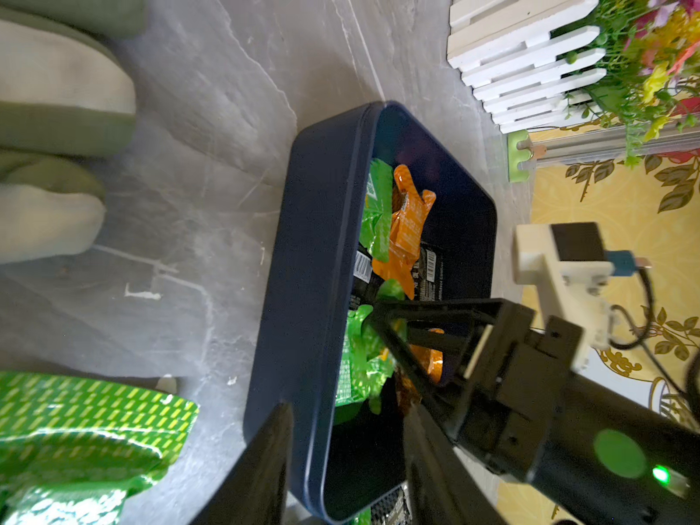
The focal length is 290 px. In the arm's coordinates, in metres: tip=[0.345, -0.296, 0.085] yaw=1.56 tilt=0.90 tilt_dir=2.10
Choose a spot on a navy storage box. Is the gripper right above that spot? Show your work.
Navy storage box: pixel (293, 363)
Going straight down, the gripper lands at: (229, 355)
Error right in the picture ≈ 0.015 m
Error up in the picture ≈ 0.000 m
Picture right, in the arm's axes = (cos(yaw), sin(yaw)) = (cos(1.56), sin(1.56)) = (0.011, 1.000)
Picture up, in the arm's axes = (-sin(yaw), cos(yaw)) = (-1.000, 0.011)
Move = error right · picture right + error up · picture up = 0.015 · (0.011, 1.000) + 0.000 · (-1.000, 0.011) = (0.000, 0.015) m
New position = tip + move = (0.345, -0.296) + (0.000, 0.015) = (0.345, -0.281) m
Distance to move = √(0.000² + 0.015²) = 0.015 m
Lined up (within 0.02 m)? 0.015 < 0.02, so yes
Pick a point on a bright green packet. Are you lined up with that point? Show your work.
Bright green packet: pixel (54, 445)
Going straight down, the gripper lands at: (229, 355)
Error right in the picture ≈ -0.064 m
Error up in the picture ≈ -0.012 m
Picture right, in the arm's axes = (cos(yaw), sin(yaw)) = (cos(1.56), sin(1.56)) = (0.011, 1.000)
Picture up, in the arm's axes = (-sin(yaw), cos(yaw)) = (-1.000, 0.011)
Move = error right · picture right + error up · picture up = -0.064 · (0.011, 1.000) + (-0.012) · (-1.000, 0.011) = (0.011, -0.064) m
New position = tip + move = (0.345, -0.296) + (0.011, -0.064) = (0.356, -0.360) m
Distance to move = √(0.011² + (-0.064)²) = 0.065 m
Lined up (within 0.02 m)? 0.065 ≥ 0.02, so no
